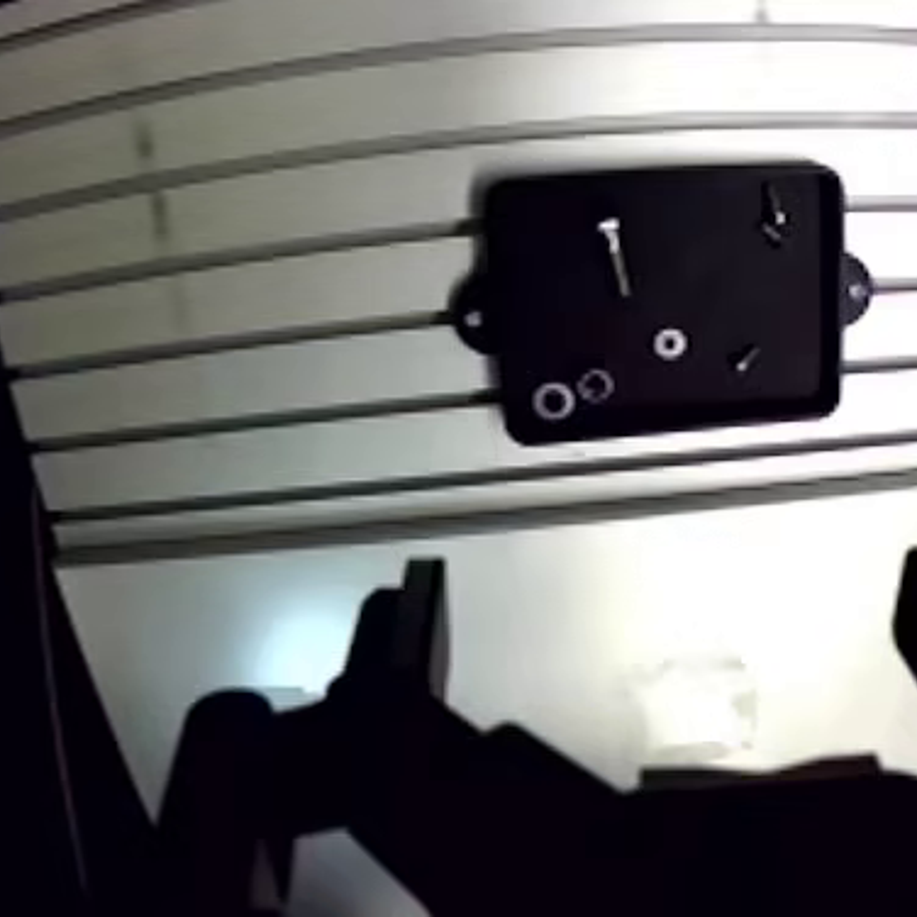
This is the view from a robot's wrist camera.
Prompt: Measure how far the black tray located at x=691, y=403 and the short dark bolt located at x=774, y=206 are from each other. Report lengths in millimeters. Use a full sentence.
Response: The distance from the black tray located at x=691, y=403 to the short dark bolt located at x=774, y=206 is 125 mm.

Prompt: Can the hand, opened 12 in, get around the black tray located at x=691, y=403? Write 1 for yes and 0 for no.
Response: 1

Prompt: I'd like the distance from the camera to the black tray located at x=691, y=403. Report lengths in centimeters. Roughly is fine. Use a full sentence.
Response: Relative to the camera, the black tray located at x=691, y=403 sits at a depth of 54 cm.

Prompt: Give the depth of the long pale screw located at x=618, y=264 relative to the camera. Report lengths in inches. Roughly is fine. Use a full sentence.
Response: The distance between the lens and the long pale screw located at x=618, y=264 is 20 in.

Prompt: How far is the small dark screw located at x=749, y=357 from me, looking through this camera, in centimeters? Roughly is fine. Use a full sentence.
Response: The small dark screw located at x=749, y=357 has a depth from the camera of 53 cm.

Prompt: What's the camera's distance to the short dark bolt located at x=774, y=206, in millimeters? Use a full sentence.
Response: The camera sees the short dark bolt located at x=774, y=206 at a depth of 492 mm.

